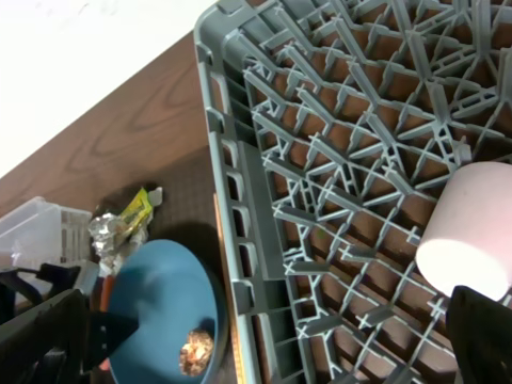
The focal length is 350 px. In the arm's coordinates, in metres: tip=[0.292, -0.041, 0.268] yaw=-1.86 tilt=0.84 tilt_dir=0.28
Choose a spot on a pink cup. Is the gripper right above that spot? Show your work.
Pink cup: at (495, 212)
Spot straight below the gripper: (422, 290)
Gap right in the picture ~ 0.062 m
Gap up in the picture ~ 0.052 m
Picture right, in the arm's axes = (cos(yaw), sin(yaw)) = (cos(-1.86), sin(-1.86)) = (-0.285, -0.958)
Picture up, in the arm's axes = (-sin(yaw), cos(yaw)) = (0.958, -0.285)
Move = gap right * picture right + gap up * picture up = 0.062 * (-0.285, -0.958) + 0.052 * (0.958, -0.285) = (0.032, -0.074) m
New position = tip + move = (0.292, -0.041) + (0.032, -0.074) = (0.324, -0.115) m
Length of the move = sqrt(0.032**2 + (-0.074)**2) = 0.081 m
Lined up (within 0.02 m)? 0.081 >= 0.02, so no
